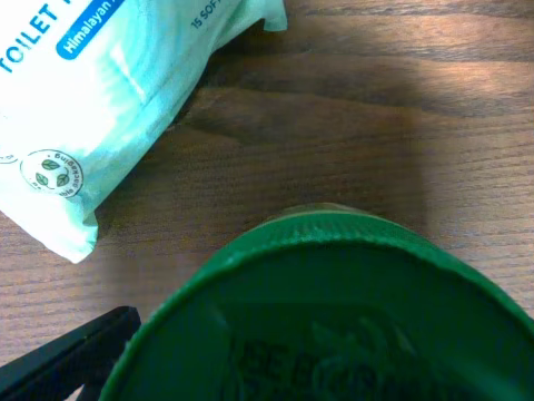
A hand reaching in from which edge of the photo is more likely to knock the bag at (83, 67), left or right?
(1) left (2) right

(1) left

To drag the bag at (83, 67) away from the centre of the photo, which way should it be pulled, right or left?
(1) left (2) right

(1) left

